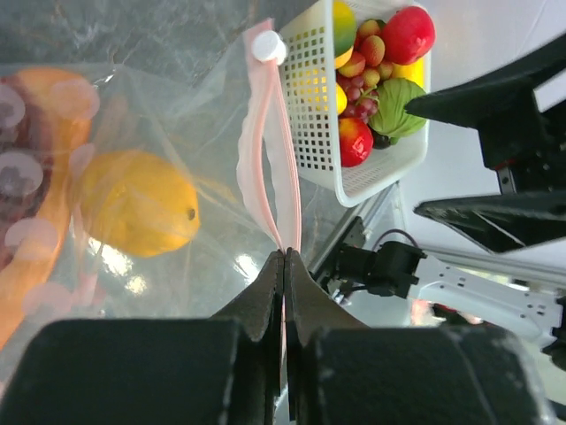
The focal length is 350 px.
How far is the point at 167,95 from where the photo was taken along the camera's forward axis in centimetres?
33.9

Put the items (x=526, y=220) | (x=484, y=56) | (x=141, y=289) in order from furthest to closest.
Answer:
1. (x=484, y=56)
2. (x=141, y=289)
3. (x=526, y=220)

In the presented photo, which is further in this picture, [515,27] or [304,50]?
[515,27]

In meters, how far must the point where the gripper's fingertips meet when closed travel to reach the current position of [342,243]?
0.51

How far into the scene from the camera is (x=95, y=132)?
0.28 m

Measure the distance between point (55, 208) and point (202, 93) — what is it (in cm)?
19.0

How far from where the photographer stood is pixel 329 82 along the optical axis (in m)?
0.38

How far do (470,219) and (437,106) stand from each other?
9.3 centimetres

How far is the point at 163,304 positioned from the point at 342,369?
0.36 m

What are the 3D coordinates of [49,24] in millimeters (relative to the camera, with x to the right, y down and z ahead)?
(-178, -142, 257)

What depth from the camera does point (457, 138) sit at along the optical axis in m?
0.71

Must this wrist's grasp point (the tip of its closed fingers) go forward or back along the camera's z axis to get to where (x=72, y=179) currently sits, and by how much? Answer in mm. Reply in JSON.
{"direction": "forward", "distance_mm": 106}

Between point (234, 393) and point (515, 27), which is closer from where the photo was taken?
point (234, 393)

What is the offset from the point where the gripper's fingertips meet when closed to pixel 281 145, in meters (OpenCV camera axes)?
(-0.001, -0.052, 0.020)

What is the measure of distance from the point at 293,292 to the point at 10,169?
0.23 m

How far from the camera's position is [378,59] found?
1.673 ft

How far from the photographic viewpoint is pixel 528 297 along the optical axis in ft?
1.58

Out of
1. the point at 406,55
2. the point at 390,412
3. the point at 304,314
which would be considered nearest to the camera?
the point at 390,412

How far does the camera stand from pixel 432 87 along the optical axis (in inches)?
26.06

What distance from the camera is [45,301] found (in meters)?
0.25

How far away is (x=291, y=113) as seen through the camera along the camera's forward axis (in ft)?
1.50

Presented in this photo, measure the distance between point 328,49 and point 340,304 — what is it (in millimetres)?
482

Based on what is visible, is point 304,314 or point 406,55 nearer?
point 304,314

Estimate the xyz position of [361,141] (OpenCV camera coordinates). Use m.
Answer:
(0.108, -0.106, 0.510)

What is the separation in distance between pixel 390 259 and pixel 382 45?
32.6 centimetres

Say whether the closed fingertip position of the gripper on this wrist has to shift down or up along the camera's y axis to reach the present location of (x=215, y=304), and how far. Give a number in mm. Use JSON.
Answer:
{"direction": "down", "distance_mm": 91}

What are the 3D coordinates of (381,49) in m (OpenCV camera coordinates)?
(0.137, -0.240, 0.504)
